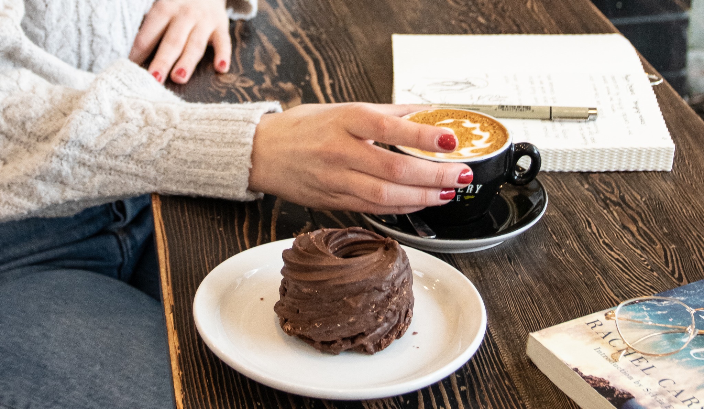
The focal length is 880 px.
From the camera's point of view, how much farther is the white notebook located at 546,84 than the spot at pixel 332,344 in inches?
10.9 inches
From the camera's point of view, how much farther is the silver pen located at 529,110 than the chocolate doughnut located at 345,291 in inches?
9.0 inches
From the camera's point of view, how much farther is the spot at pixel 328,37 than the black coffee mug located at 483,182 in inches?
13.0 inches
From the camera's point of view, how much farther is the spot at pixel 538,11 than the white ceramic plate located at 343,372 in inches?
19.5 inches
